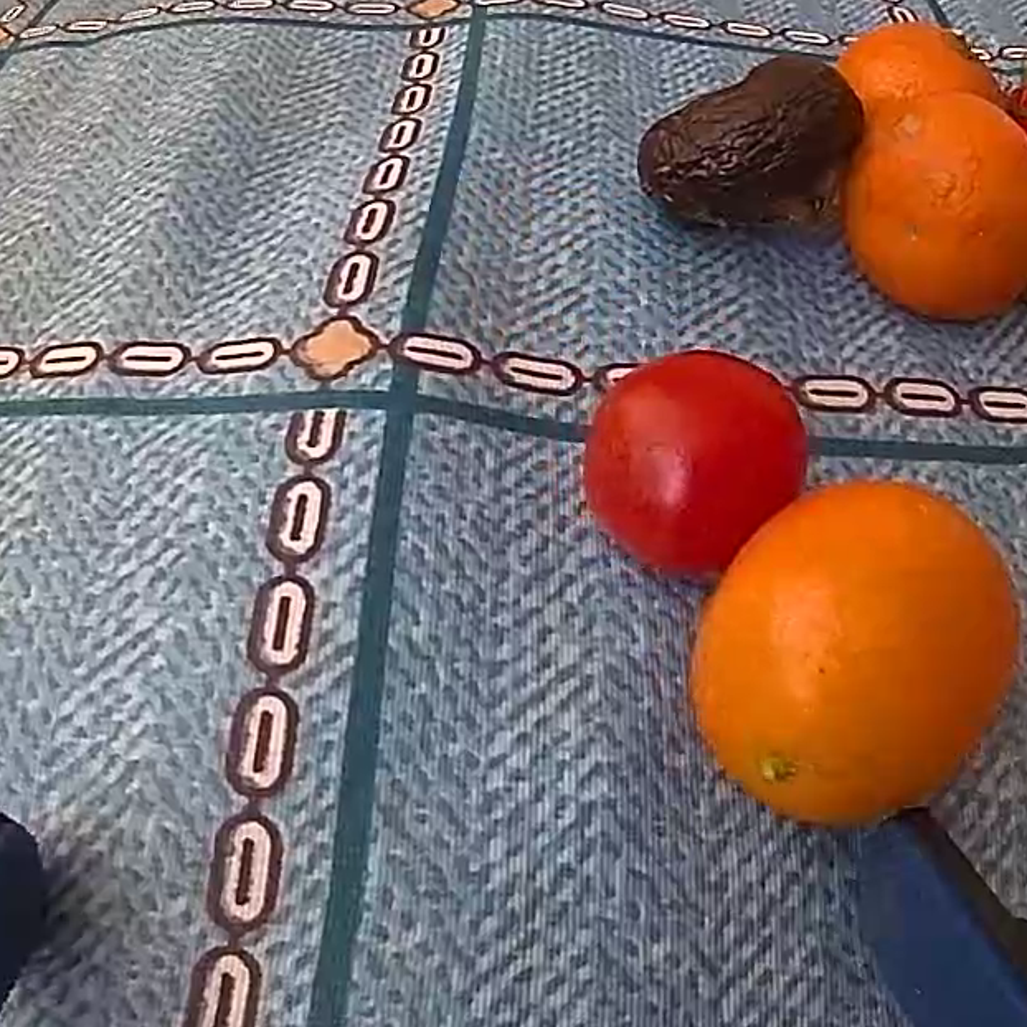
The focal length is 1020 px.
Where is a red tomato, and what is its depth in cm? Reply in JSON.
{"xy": [695, 453], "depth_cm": 12.9}
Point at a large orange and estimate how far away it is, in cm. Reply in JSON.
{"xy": [887, 65], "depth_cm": 17.5}
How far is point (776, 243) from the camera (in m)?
0.182
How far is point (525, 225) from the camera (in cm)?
18.2
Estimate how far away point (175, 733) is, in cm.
13.0
